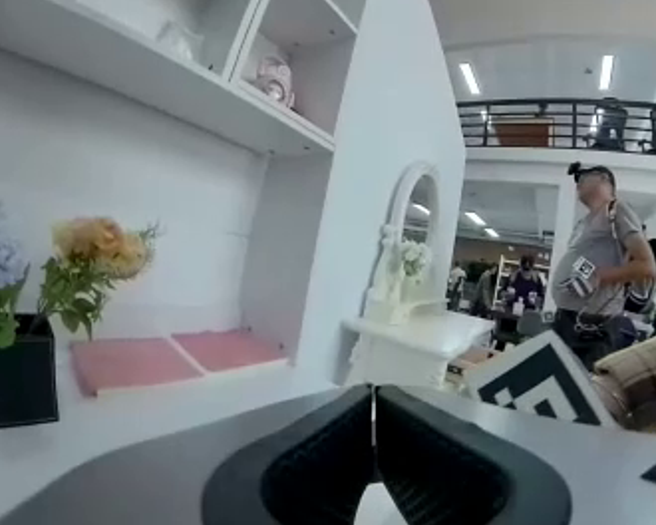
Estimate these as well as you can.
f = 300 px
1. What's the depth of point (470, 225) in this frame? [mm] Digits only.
4507
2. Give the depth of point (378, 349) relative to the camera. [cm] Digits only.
111.6
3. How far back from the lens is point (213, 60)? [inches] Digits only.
17.4
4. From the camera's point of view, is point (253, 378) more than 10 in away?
Yes
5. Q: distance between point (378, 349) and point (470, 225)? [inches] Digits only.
161.5
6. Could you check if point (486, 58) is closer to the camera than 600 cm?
Yes
